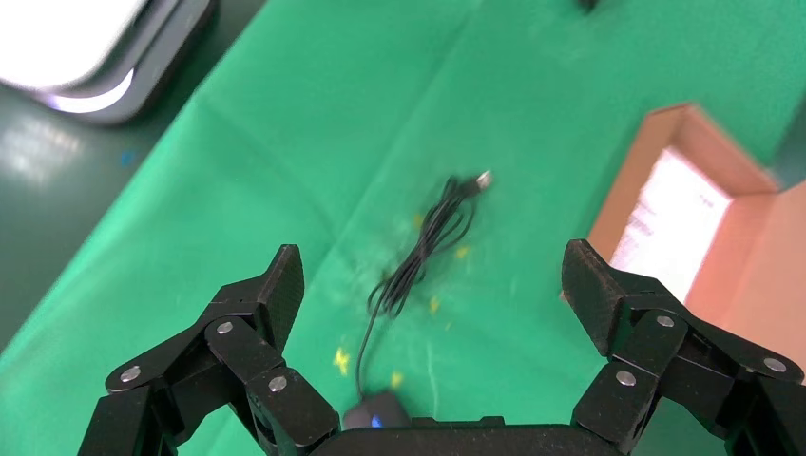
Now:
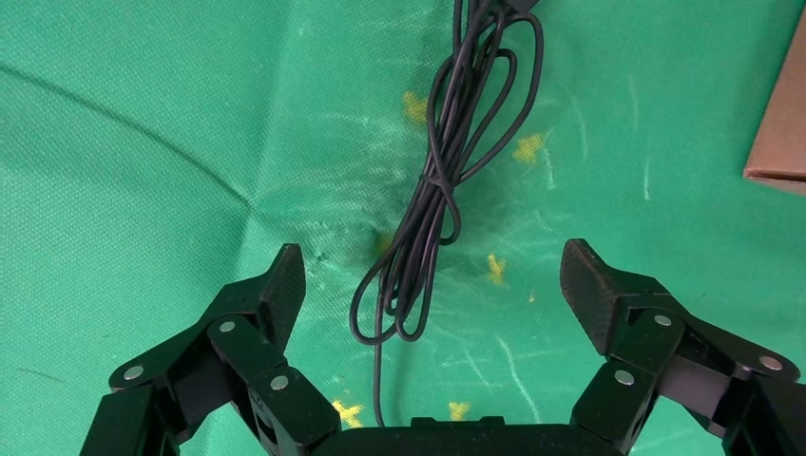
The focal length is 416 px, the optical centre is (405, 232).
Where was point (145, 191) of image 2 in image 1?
[298, 223]
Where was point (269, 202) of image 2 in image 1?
[345, 243]
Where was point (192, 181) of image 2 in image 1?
[317, 225]
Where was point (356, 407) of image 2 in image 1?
[345, 356]
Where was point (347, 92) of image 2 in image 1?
[392, 207]
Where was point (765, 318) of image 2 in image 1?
[573, 383]
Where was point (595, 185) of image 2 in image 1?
[490, 280]
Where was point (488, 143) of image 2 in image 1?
[445, 245]
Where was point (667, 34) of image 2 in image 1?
[533, 220]
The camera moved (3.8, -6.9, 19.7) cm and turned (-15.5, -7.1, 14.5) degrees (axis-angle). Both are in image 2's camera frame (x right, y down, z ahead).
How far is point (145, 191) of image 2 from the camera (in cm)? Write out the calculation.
Same point in image 1: (298, 223)
Lens distortion: small
Without the rotation = (298, 223) rotated by (15.5, 7.1, -14.5) degrees = (335, 131)
Disparity in x = 335 - 145 = 190 px
Pixels from centre = 335 - 405 = -70 px
Depth = (focal length × move right - pixels from centre × move ahead) / disparity = (416 × 3.8 - (-70) × 19.7) / 190 = (1580.8 - (-1379)) / 190 = 2959.8 / 190 = 15.6 cm
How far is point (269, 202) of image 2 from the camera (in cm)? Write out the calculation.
Same point in image 1: (345, 243)
Lens distortion: small
Without the rotation = (345, 243) rotated by (15.5, 7.1, -14.5) degrees = (386, 139)
Disparity in x = 386 - 269 = 117 px
Pixels from centre = 386 - 405 = -19 px
Depth = (focal length × move right - pixels from centre × move ahead) / disparity = (416 × 3.8 - (-19) × 19.7) / 117 = (1580.8 - (-374.3)) / 117 = 1955.1 / 117 = 16.7 cm
